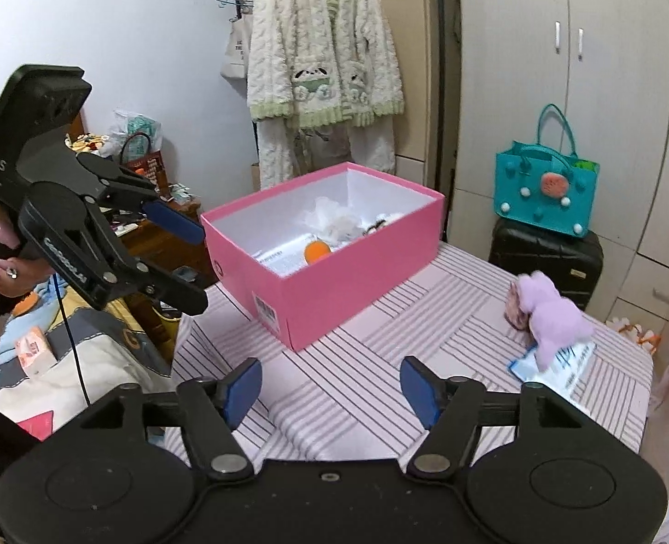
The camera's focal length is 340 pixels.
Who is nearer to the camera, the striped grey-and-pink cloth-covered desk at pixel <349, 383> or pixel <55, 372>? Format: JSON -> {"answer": "striped grey-and-pink cloth-covered desk at pixel <349, 383>"}
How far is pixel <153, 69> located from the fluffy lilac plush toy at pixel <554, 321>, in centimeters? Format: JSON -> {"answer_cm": 156.1}
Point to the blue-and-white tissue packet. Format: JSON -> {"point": [561, 360]}
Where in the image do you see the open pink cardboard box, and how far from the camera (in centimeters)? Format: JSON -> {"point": [335, 286], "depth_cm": 38.3}
